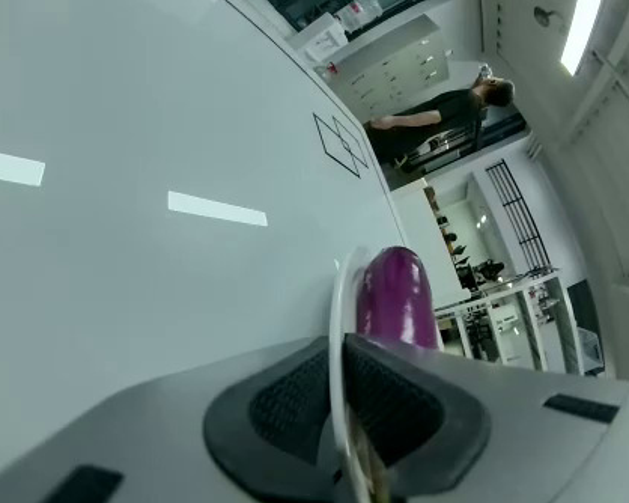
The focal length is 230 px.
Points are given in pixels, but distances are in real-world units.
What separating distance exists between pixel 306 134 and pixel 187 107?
134mm

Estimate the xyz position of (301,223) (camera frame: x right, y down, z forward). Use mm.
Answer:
(-9, -20, 160)

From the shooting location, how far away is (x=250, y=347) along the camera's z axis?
0.098 metres

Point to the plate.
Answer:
(337, 327)

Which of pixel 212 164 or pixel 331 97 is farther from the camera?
pixel 331 97

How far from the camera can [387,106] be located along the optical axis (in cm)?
274.5

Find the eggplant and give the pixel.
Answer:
(395, 297)

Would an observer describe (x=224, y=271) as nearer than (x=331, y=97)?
Yes

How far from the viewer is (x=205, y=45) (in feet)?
0.409

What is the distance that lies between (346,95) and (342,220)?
2978mm

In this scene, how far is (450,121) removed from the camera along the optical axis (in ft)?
3.711

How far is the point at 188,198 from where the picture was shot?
95mm

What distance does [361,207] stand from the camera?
27.7 centimetres

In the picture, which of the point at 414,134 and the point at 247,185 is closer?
the point at 247,185

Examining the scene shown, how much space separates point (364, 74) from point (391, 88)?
487 mm

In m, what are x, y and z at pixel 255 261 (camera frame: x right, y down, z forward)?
(-0.030, 0.005, 0.116)

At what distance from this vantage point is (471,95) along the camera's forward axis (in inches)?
40.09

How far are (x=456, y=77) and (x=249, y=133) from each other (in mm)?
4453

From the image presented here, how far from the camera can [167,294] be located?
7.7cm
